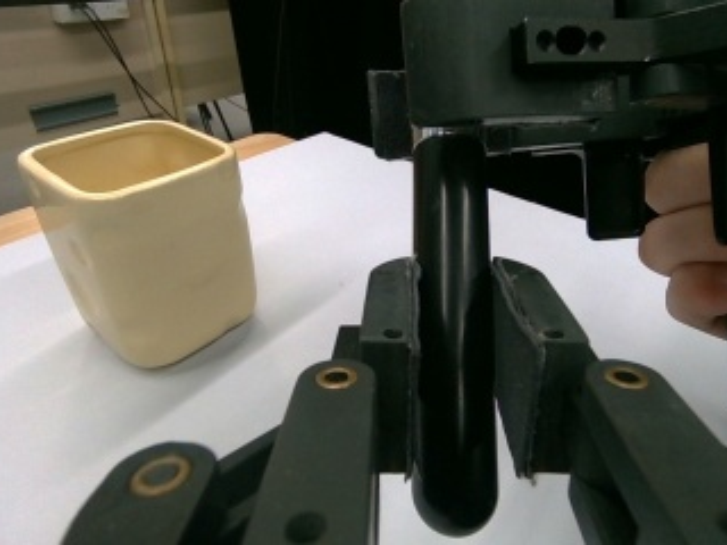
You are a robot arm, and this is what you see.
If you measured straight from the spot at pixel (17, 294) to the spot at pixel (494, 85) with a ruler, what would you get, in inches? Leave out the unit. 14.5
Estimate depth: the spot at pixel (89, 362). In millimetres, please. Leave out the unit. 290
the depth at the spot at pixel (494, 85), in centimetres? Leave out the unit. 7.3
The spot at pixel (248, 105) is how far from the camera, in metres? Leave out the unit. 1.488
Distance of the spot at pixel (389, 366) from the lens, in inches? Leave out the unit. 2.9
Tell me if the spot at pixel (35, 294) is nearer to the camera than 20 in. yep
